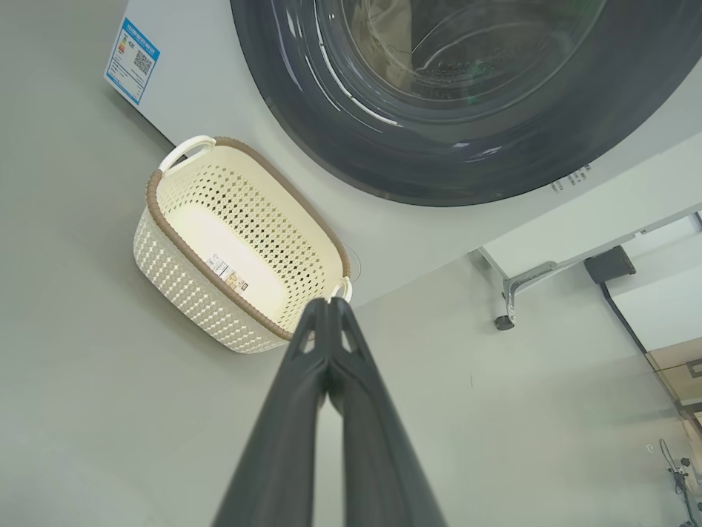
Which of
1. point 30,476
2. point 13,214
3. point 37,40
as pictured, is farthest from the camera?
point 37,40

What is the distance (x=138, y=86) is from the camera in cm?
53.5

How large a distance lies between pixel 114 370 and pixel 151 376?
4.3cm

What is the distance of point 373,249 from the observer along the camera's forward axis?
23.75 inches

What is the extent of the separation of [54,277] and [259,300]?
284 mm

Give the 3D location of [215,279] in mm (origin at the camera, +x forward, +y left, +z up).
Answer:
(393, 150, -19)

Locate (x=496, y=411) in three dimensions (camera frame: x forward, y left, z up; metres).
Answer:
(1.020, -0.400, -0.408)

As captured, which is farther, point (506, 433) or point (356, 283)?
point (506, 433)

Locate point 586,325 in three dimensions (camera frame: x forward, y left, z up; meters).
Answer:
(2.359, -1.493, -0.394)

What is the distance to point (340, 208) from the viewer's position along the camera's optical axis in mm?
572

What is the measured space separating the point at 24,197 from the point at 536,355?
1583mm

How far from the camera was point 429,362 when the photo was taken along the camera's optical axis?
2.928ft

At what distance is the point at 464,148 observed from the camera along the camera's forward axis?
44.3 centimetres

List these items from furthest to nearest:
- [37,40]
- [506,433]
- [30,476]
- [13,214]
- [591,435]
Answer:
1. [591,435]
2. [506,433]
3. [37,40]
4. [13,214]
5. [30,476]

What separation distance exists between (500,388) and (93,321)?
1.066 m

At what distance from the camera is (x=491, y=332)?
1236mm

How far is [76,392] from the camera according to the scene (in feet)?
1.215

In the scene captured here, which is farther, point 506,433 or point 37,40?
point 506,433

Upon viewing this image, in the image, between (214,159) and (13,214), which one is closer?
(13,214)

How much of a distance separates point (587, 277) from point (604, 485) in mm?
2313

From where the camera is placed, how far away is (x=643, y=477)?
180.4 cm

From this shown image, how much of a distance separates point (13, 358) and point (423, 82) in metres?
0.566

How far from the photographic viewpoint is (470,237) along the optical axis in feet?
1.774
